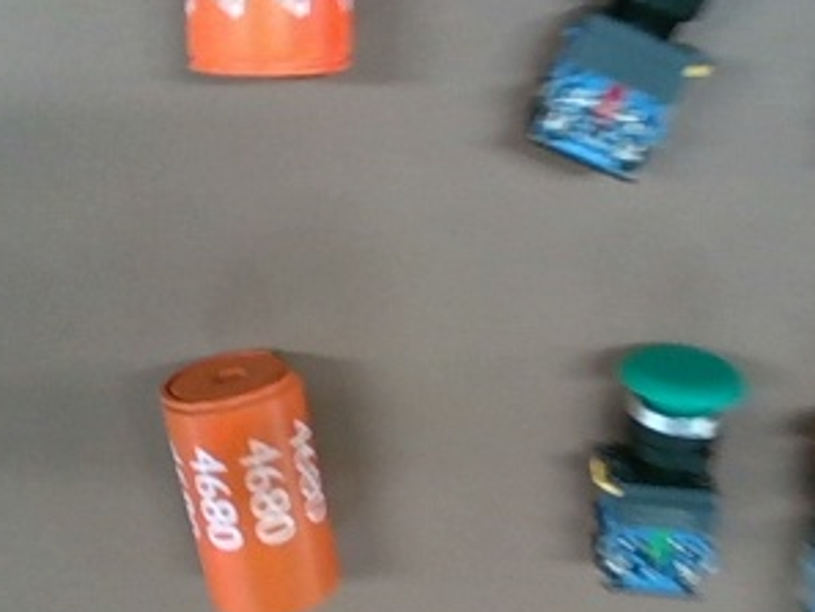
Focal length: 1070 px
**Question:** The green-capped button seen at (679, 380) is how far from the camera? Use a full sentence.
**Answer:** The camera depth at the green-capped button seen at (679, 380) is 33.0cm.

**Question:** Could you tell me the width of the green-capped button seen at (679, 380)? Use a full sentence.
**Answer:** The green-capped button seen at (679, 380) has a width of 3.8cm.

